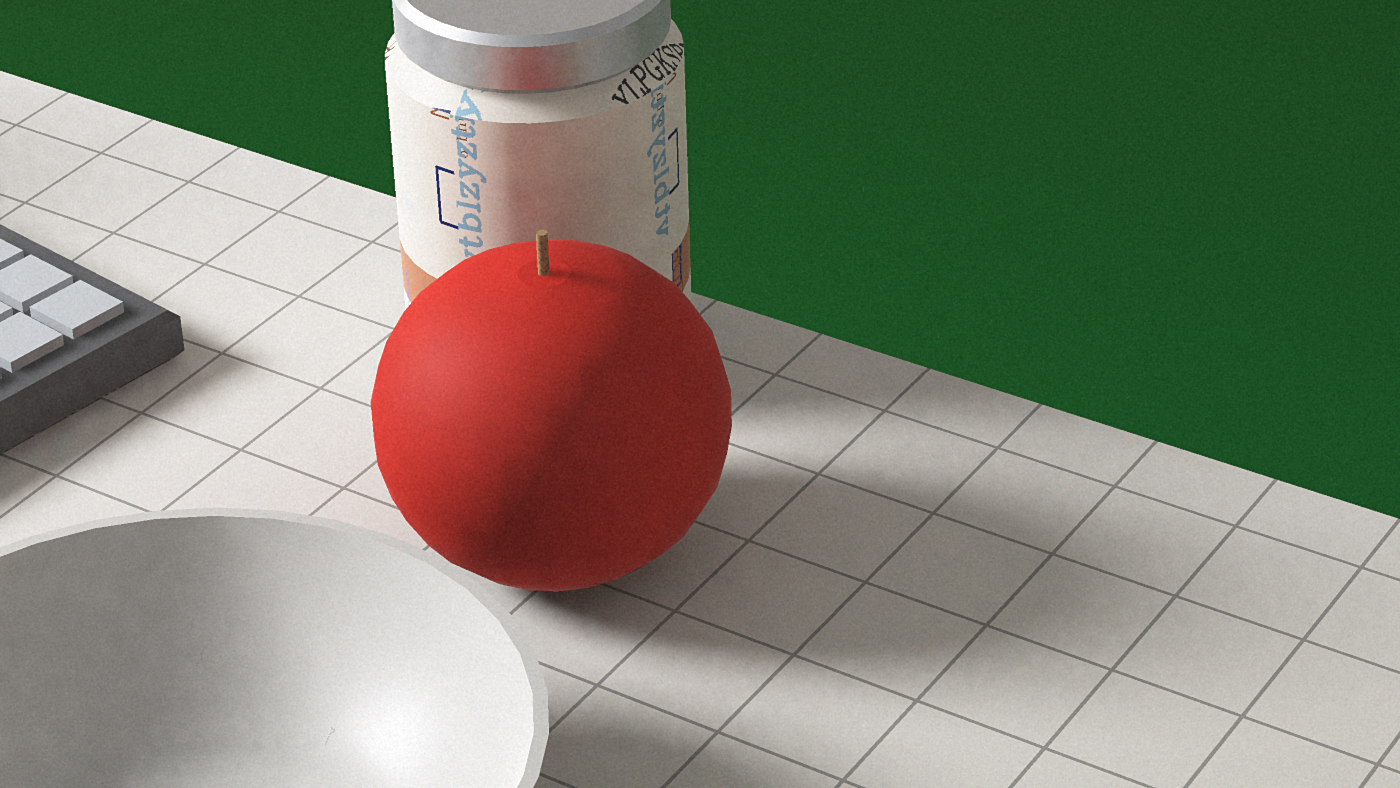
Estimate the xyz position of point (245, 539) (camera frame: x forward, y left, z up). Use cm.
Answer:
(73.9, 9.6, -3.1)

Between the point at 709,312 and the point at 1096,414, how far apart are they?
1664 mm

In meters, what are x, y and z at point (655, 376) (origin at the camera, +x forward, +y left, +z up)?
(0.746, 0.009, 0.004)

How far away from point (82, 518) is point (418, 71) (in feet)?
0.424

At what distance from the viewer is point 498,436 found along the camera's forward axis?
0.738 meters

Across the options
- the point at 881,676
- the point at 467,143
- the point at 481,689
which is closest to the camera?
the point at 481,689

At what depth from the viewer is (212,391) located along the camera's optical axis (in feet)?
2.802

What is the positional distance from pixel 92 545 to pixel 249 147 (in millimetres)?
2161

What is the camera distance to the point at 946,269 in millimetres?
2687

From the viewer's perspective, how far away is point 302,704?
2.404ft

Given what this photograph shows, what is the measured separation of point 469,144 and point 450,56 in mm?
21

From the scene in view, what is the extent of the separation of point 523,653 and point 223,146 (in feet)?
0.982

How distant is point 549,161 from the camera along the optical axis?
804 millimetres

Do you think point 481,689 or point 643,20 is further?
point 643,20

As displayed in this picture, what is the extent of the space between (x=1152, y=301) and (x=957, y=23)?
18.49 inches

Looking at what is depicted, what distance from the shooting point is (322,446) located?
833 millimetres

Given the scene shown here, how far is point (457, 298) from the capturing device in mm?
755

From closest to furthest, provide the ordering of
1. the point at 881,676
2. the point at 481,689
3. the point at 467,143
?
the point at 481,689, the point at 881,676, the point at 467,143

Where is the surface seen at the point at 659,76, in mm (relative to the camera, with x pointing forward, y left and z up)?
(812, 9, 73)

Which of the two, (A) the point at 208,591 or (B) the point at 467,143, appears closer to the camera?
(A) the point at 208,591

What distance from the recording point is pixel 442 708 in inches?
28.15

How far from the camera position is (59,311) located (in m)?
0.853
